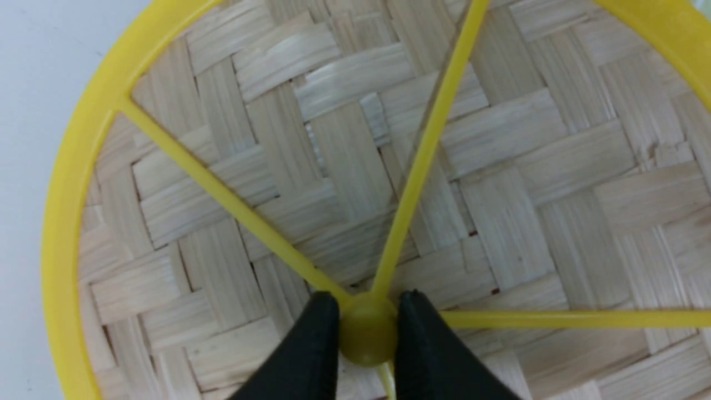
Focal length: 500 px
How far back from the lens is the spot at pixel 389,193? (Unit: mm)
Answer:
127 millimeters
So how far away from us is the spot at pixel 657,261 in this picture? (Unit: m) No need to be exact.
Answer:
0.12 meters
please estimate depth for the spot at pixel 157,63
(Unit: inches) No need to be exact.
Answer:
6 inches
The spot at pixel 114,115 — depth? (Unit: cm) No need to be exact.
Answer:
14 centimeters
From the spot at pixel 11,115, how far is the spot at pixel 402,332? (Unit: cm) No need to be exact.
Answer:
17 centimeters
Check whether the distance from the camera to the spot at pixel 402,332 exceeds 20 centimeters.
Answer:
nope
